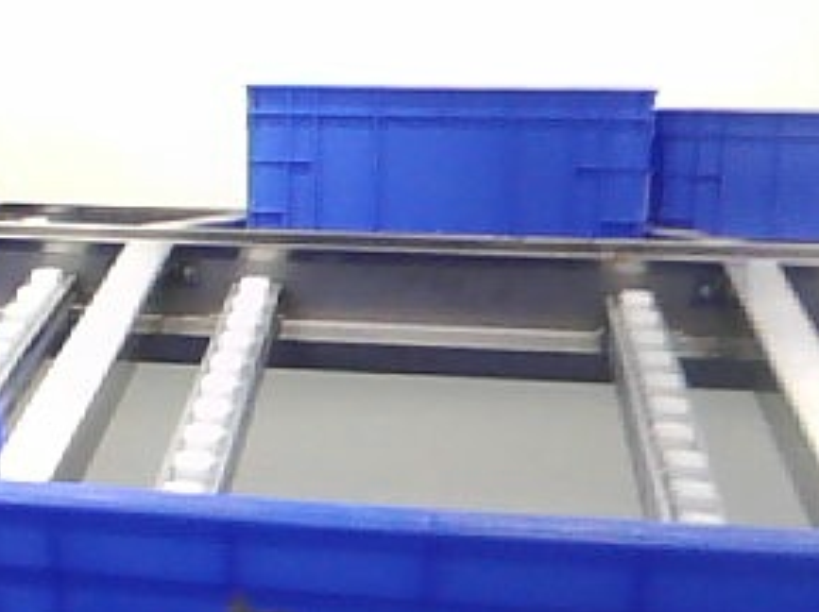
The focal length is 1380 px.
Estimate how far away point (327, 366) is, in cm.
111.1
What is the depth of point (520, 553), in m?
0.46
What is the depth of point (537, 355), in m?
1.08
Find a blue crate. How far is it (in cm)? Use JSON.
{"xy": [395, 160], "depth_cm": 142.1}
